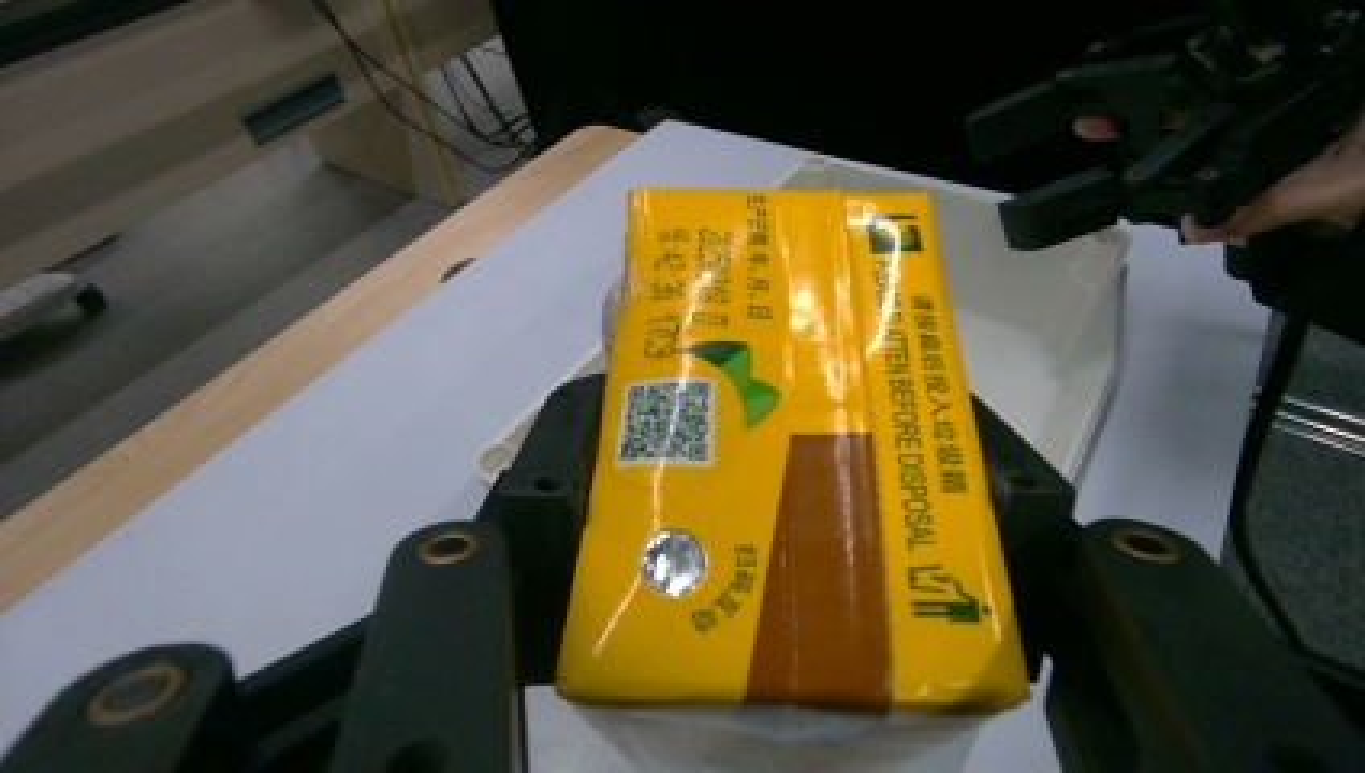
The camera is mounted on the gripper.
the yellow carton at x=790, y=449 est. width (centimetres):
4.2
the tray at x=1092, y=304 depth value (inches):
14.2
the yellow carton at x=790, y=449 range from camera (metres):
0.078
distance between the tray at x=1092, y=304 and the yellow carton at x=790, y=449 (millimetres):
351
